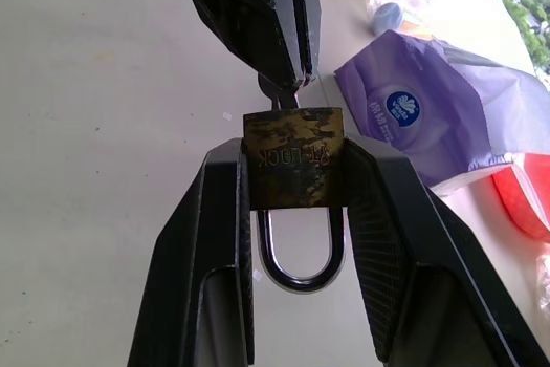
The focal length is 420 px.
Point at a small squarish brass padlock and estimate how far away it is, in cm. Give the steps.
Position in the image: (294, 156)
Endpoints: (292, 109), (296, 208)
Size in pixels = √((296 - 292)² + (208 - 109)²) = 99 px
True size ≈ 2.3 cm
Depth = focal length × true size / size in pixels = 420 × 2.3 / 99 = 9.8 cm
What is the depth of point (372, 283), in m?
0.074
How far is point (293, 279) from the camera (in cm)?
10.0
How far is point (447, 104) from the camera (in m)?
0.298
